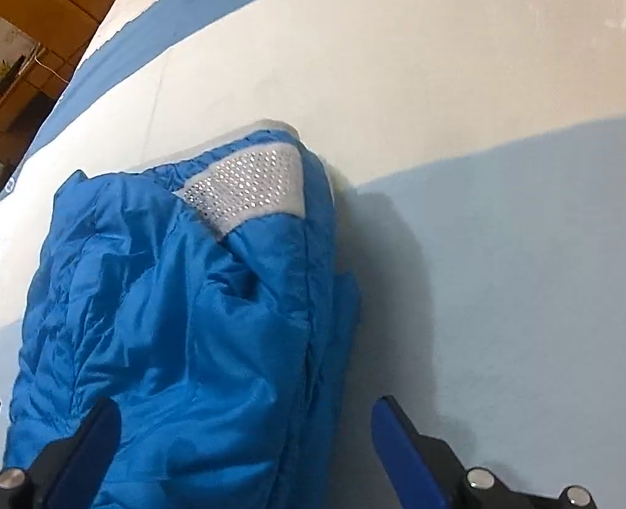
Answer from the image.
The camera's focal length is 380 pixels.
1. Is the distance from the camera to the spot at (x=272, y=228) greater than the distance to the spot at (x=468, y=25)?
Nope.
2. Is the distance from the camera to the spot at (x=517, y=99) greater than the distance to the spot at (x=255, y=411)?
Yep.
3. Is the distance from the camera to the spot at (x=250, y=304) greater than the distance to the spot at (x=540, y=375)?
Nope.
